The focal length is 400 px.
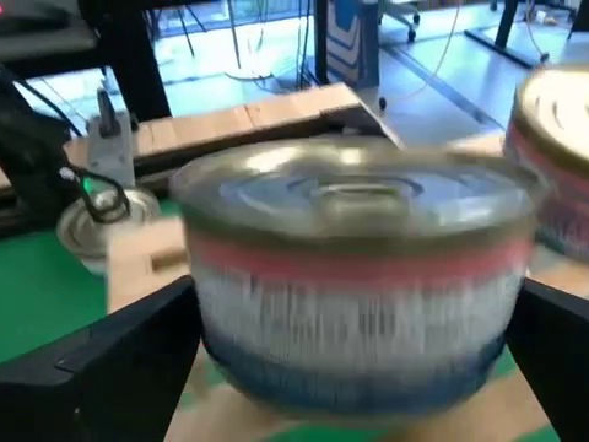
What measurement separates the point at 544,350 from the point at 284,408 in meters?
0.057

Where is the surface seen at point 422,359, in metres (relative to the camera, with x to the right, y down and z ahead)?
(0.024, 0.026, 0.073)

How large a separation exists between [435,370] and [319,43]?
107.21 inches

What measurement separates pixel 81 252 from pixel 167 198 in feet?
0.421

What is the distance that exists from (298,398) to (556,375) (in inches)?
2.13

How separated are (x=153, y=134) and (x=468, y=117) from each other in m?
2.193

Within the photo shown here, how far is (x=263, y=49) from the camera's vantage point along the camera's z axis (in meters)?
2.955

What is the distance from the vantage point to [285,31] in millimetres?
3079

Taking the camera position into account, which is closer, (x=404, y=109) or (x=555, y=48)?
(x=404, y=109)

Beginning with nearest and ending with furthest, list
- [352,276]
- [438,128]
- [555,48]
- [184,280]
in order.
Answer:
1. [352,276]
2. [184,280]
3. [438,128]
4. [555,48]

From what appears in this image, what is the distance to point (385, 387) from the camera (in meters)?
0.074

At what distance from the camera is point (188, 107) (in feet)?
8.180

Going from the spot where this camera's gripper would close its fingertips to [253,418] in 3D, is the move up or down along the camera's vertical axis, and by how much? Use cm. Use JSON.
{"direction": "down", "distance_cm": 4.1}

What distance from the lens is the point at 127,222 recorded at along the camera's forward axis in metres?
0.367

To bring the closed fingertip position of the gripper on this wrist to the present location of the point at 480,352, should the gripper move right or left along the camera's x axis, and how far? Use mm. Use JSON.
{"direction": "right", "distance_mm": 23}

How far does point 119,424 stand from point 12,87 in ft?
1.233

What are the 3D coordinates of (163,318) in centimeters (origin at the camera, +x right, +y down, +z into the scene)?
(-2.7, 2.0, 8.4)

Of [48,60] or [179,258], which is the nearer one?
[179,258]

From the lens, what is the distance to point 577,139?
12.8 centimetres

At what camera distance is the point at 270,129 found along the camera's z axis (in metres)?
0.523

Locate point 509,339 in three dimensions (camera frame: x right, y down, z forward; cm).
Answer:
(5.3, 2.9, 9.6)

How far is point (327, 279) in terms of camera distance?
2.68 inches

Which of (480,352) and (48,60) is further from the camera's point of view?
(48,60)

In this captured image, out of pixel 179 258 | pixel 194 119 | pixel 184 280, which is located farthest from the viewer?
pixel 194 119

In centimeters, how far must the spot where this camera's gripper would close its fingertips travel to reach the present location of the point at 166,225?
10.0

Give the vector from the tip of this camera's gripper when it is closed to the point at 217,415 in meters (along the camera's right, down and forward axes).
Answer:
(-0.039, 0.041, 0.015)

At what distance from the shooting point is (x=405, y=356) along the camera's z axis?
73 mm
